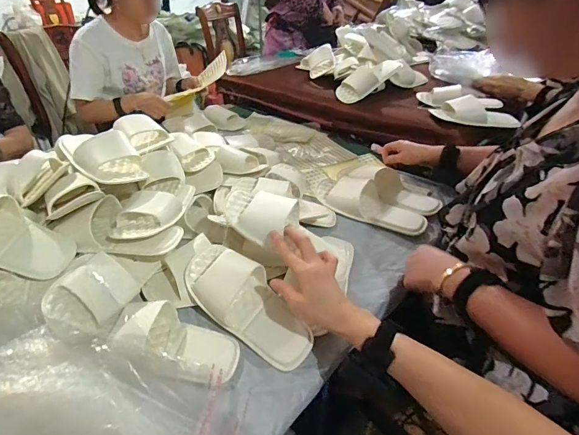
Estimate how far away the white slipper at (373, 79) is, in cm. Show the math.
Edges: (335, 96), (400, 62)
Actual span parallel to the image plane ≈ 22.4 cm
Span in pixels = √((400 - 335)² + (96 - 62)²) = 73 px
Focal length ≈ 350 px
Depth = focal length · actual span / span in pixels = 350 · 22.4 / 73 = 107.4 cm
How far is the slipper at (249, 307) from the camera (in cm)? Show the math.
Edges: (195, 255), (308, 356)
Actual span parallel to the image plane ≈ 23.8 cm
Span in pixels = √((308 - 195)² + (356 - 255)²) = 152 px
Depth = focal length · actual span / span in pixels = 350 · 23.8 / 152 = 54.8 cm
